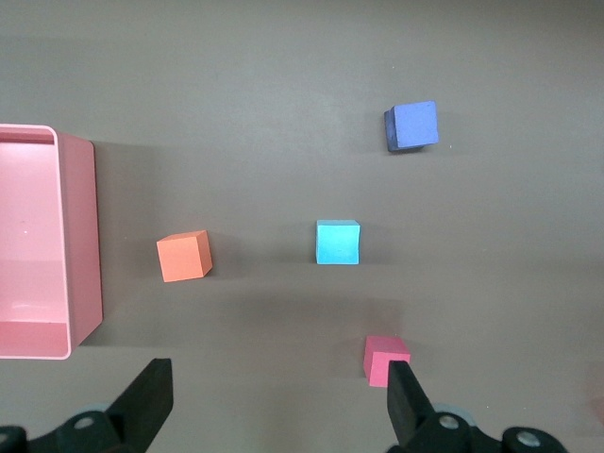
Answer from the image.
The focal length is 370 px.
Seen from the camera, the point at (429, 416) lies at a depth of 111 mm.
In this image, the depth of the point at (353, 133) is roughly 569 mm.
The scene depth at the point at (368, 234) is 594 mm.
Relative to the camera, the point at (205, 207) sits at a depth of 584 mm.
The point at (205, 207) and the point at (429, 416) are 520 mm apart.
